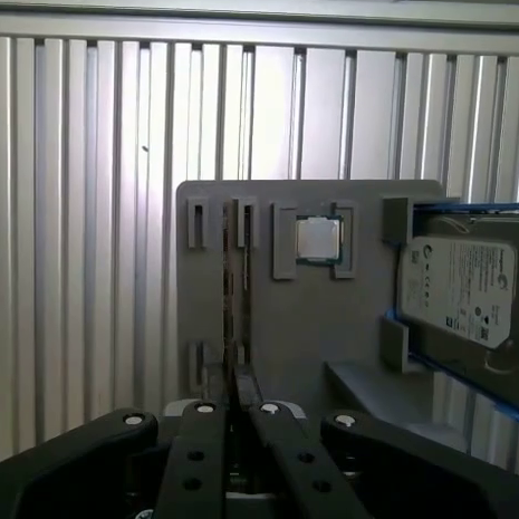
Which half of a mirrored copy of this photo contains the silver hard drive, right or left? left
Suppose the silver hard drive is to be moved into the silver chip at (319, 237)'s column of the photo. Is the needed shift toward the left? yes
